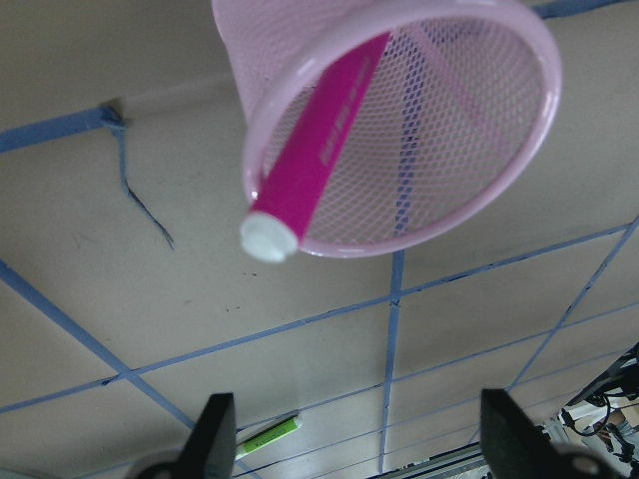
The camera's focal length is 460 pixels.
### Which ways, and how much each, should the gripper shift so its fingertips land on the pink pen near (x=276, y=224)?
Left: 23 millimetres, up: 66 millimetres, back: 40 millimetres

